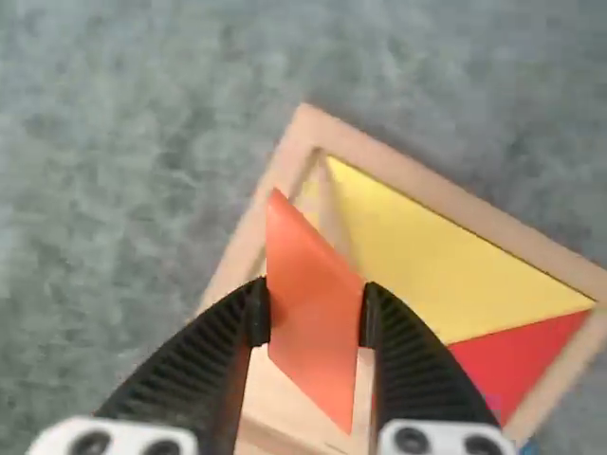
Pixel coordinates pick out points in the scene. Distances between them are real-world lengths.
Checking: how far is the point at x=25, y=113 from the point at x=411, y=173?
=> 13.0 cm
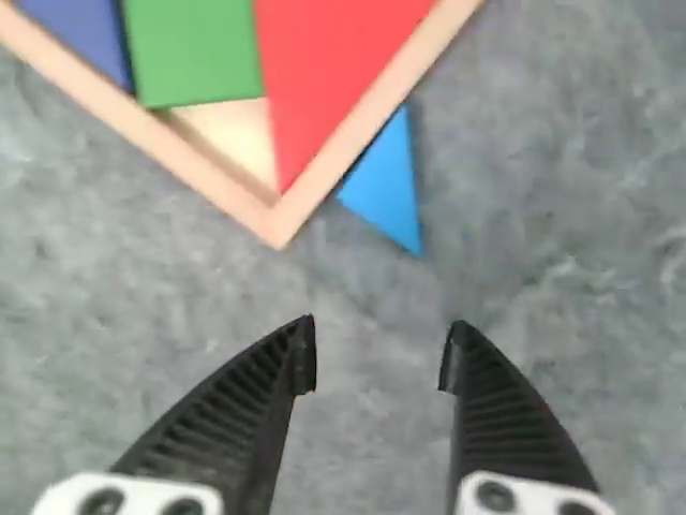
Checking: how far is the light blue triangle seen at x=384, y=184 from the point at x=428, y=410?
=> 8.8 cm
